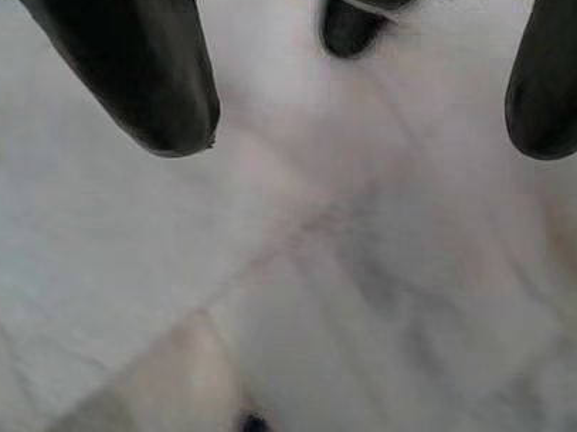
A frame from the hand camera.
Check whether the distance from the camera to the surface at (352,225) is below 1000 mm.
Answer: yes
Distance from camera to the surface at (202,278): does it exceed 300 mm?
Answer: yes
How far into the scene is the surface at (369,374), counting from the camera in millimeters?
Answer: 595 mm
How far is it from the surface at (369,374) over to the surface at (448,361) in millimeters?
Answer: 85 mm
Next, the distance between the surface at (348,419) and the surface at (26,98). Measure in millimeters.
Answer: 473 mm
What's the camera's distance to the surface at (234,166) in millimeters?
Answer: 593 mm
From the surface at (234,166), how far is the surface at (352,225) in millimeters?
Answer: 137 mm
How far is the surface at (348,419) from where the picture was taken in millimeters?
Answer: 598 mm
